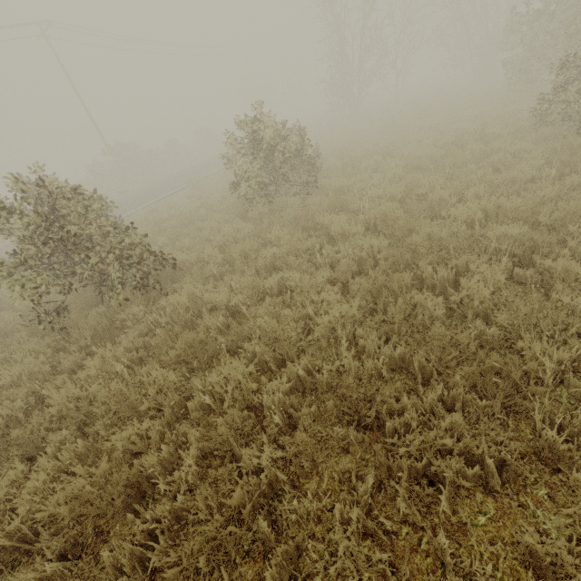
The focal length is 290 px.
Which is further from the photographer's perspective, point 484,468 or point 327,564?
point 484,468

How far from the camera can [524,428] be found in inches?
104

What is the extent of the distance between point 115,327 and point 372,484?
18.6ft

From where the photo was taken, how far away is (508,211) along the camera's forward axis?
500 cm

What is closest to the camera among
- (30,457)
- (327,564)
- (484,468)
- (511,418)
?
(327,564)

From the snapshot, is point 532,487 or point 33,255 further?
point 33,255

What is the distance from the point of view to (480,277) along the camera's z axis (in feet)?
12.4

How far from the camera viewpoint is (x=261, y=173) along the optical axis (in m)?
8.77

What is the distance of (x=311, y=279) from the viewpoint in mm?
5086

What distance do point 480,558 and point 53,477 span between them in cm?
406

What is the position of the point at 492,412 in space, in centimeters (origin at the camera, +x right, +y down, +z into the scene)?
(179, 108, 257)

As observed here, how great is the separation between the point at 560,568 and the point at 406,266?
3.72m

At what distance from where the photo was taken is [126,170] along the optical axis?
92.8ft

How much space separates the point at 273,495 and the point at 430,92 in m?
33.2

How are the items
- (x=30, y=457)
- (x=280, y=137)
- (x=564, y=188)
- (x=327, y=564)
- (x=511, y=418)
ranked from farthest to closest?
(x=280, y=137), (x=564, y=188), (x=30, y=457), (x=511, y=418), (x=327, y=564)

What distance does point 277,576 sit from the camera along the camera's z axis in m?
2.08

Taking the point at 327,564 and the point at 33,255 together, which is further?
the point at 33,255

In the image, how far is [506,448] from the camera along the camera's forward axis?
7.57ft

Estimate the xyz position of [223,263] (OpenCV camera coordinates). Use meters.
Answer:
(-1.58, -0.63, 6.86)

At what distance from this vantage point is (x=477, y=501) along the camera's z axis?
2.30 meters

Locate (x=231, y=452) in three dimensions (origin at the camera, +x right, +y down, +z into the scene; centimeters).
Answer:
(-61, 169, 303)

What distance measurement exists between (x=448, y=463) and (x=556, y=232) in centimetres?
448
